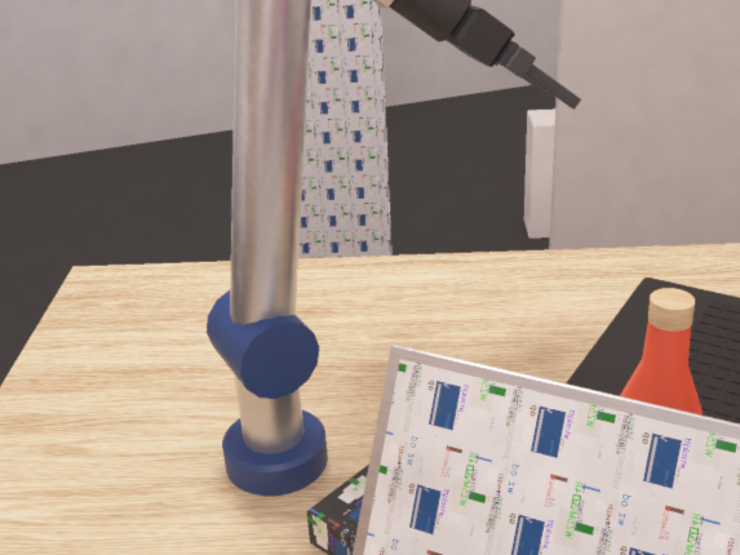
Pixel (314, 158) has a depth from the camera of 2345 mm.
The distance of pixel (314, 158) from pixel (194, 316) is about 1263 mm.
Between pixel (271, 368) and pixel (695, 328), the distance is 494 mm.
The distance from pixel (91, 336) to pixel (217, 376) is 183 mm.
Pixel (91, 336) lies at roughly 1104 mm from the camera.
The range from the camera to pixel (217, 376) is 1020 mm.
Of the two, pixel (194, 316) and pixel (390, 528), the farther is pixel (194, 316).
